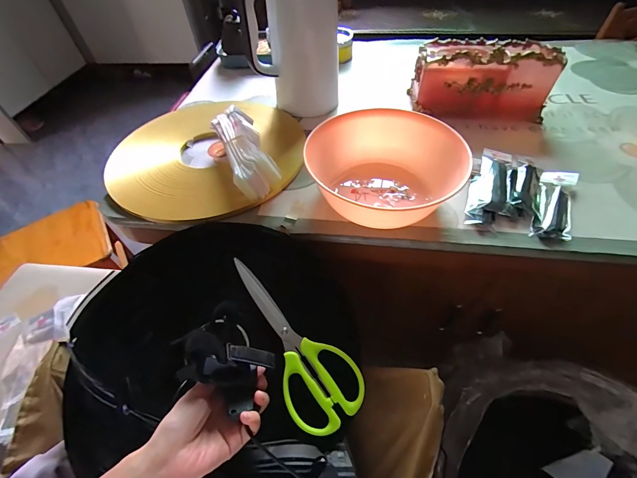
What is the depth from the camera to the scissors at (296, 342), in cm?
39.5
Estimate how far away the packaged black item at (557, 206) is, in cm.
48.1
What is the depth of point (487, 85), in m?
0.586
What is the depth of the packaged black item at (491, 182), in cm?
49.9
